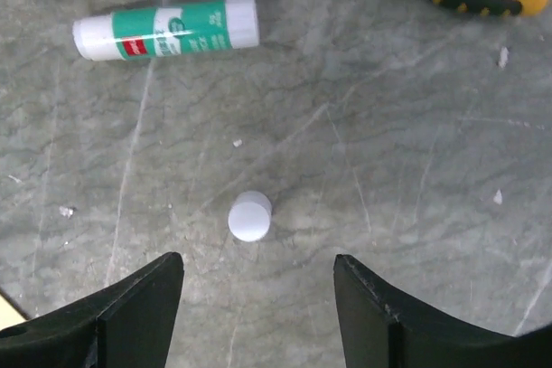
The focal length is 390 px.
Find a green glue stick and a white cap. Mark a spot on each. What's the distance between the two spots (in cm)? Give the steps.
Green glue stick: at (214, 25), depth: about 15.9 cm
White cap: at (248, 212), depth: about 18.2 cm
Difference across the image: about 7.7 cm
Depth difference = 18.2 - 15.9 = 2.3 cm
Straight-line distance = sqrt(difference across the image^2 + depth difference^2) = sqrt(7.7^2 + 2.3^2) = 8.0 cm
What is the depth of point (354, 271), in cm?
11.8
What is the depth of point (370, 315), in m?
0.090
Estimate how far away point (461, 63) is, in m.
0.180
